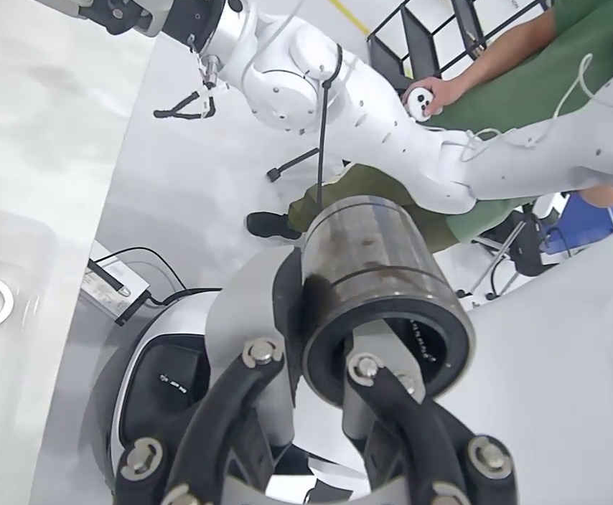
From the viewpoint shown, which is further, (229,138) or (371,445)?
(229,138)

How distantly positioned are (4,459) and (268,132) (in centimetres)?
161.0

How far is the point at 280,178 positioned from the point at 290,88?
4.286 ft

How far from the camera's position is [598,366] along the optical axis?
228 mm

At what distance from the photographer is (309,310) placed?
11.6 centimetres

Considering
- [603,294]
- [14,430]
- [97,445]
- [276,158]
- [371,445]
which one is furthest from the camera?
[276,158]

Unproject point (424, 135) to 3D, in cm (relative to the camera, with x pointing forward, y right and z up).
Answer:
(50.1, 17.1, 17.0)

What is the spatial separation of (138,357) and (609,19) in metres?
1.228

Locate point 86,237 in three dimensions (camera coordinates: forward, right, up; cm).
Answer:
(39.4, -24.5, 1.7)

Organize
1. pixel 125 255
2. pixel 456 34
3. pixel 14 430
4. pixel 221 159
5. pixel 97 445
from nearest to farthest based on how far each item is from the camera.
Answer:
pixel 14 430, pixel 97 445, pixel 125 255, pixel 221 159, pixel 456 34

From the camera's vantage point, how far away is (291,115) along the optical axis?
0.394m

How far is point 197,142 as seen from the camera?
143.2 cm

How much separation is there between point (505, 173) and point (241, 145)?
130.0 centimetres

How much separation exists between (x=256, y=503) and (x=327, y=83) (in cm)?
39.6

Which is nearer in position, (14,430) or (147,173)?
(14,430)

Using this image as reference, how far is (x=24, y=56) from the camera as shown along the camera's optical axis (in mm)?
409

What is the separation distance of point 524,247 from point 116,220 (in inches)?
95.82

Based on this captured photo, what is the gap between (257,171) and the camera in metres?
1.590

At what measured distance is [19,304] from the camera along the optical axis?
1.094 feet

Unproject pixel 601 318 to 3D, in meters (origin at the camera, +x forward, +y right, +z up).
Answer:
(0.238, 0.225, -0.049)

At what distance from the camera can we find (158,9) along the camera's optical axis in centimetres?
31.2

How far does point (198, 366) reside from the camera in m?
0.920
